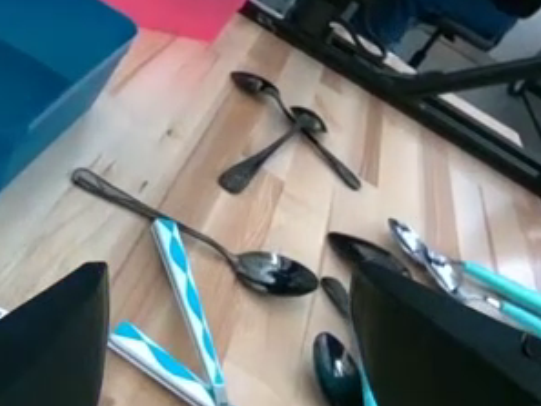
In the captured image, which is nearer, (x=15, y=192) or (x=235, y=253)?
(x=15, y=192)

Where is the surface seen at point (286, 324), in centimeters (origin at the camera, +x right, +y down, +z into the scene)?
(0.9, 7.6, 37.9)

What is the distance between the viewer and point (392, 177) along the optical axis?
616mm

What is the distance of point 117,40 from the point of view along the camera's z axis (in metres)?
0.414

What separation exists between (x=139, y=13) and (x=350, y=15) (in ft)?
1.125

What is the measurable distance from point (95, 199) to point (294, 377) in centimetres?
16.1

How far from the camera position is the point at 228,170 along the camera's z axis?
0.463m

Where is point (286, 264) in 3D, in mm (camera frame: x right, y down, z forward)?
(9, 41, 396)

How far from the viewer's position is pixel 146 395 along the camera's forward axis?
0.941 ft

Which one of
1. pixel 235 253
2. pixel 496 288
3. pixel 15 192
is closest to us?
pixel 15 192

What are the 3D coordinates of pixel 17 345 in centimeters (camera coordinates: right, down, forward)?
(-3.1, 1.7, 6.8)

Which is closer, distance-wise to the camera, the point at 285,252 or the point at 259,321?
the point at 259,321

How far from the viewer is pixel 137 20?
1.821ft

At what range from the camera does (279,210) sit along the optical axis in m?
0.466

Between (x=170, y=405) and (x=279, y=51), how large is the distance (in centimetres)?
50.1

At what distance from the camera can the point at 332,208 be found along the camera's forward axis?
1.675 feet

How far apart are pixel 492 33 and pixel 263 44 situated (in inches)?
77.80

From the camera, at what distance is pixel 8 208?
31.9 centimetres

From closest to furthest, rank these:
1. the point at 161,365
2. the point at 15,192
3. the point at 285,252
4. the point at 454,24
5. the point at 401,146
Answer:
the point at 161,365, the point at 15,192, the point at 285,252, the point at 401,146, the point at 454,24

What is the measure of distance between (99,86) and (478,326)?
355 millimetres

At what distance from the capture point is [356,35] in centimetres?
78.8

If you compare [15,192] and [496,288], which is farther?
[496,288]

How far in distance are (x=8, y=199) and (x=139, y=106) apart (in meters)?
0.167
